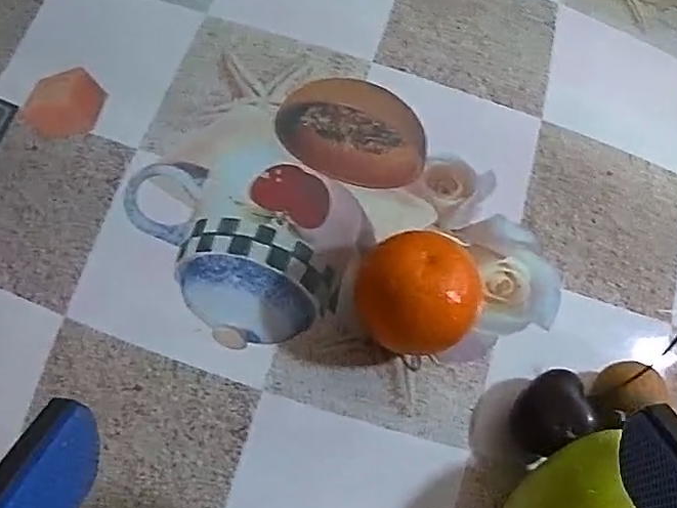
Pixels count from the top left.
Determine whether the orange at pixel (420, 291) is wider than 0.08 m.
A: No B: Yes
A: No
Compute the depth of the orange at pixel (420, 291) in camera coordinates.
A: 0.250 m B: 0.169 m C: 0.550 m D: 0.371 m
B: 0.169 m
